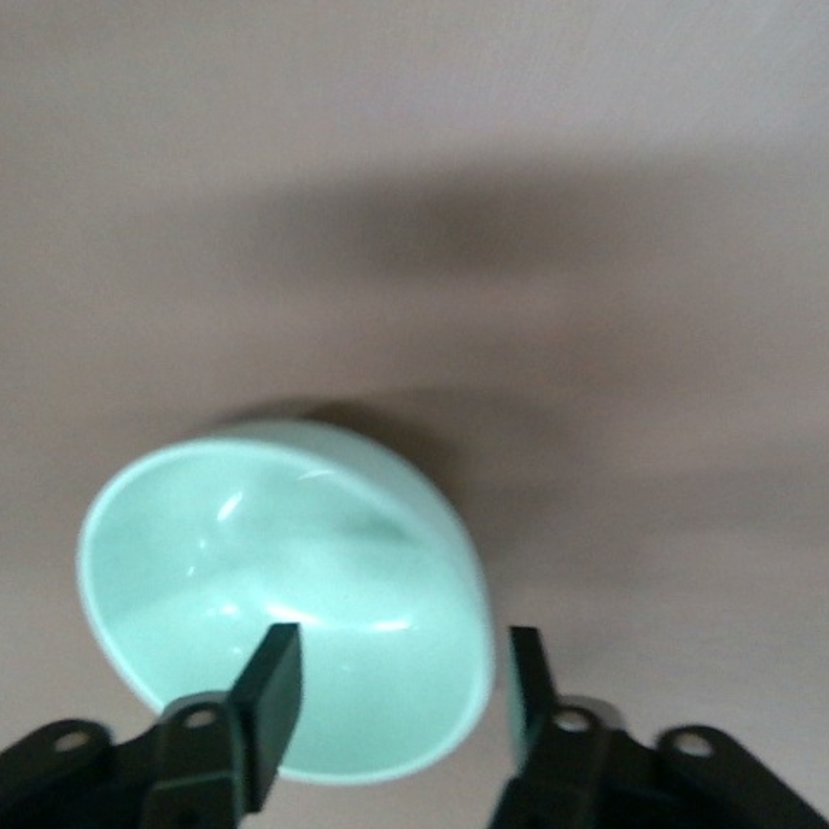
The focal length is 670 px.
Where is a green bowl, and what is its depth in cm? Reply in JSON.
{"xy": [237, 531], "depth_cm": 24.7}
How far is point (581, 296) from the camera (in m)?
0.20
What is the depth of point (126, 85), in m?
0.20
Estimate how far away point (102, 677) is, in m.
0.32
